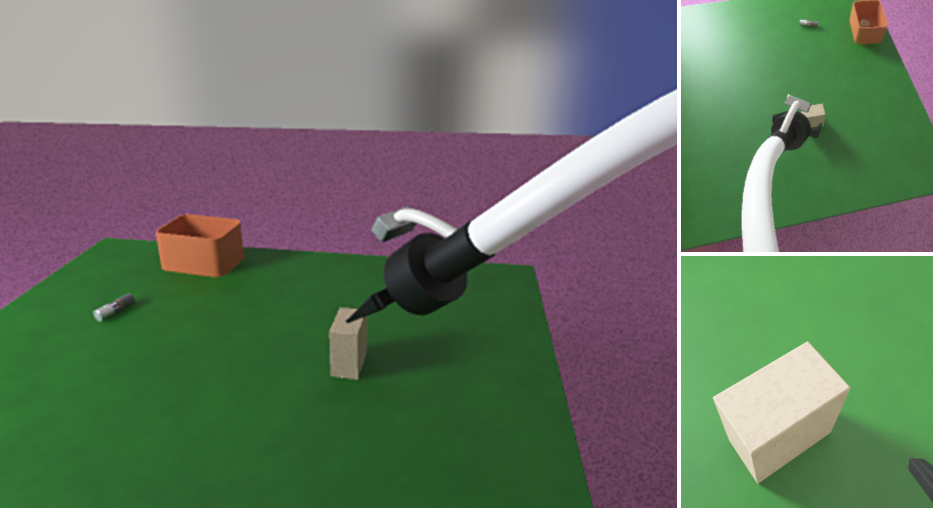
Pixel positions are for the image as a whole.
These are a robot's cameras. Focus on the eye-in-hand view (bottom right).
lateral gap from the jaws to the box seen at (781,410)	right 0.005 meters
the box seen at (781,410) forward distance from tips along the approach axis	0.062 meters
